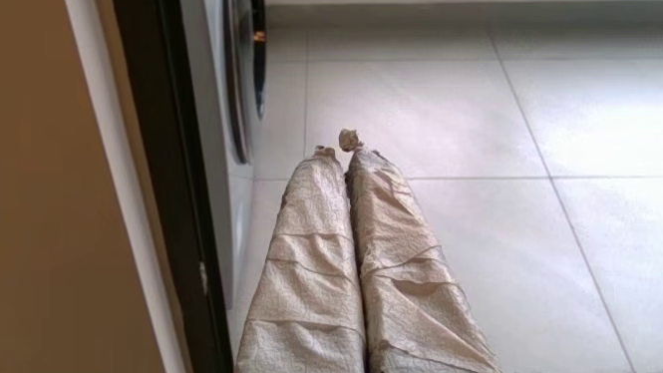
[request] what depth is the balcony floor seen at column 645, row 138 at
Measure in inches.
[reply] ~74.6 inches
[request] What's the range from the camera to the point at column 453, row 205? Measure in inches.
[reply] ~64.0 inches
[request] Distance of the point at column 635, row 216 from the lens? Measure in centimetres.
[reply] ~162.1 centimetres
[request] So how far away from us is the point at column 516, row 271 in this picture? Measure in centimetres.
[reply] ~145.9 centimetres
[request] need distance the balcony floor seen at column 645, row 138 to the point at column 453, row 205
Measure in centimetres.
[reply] ~67.2 centimetres
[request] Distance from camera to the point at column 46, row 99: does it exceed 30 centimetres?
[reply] Yes
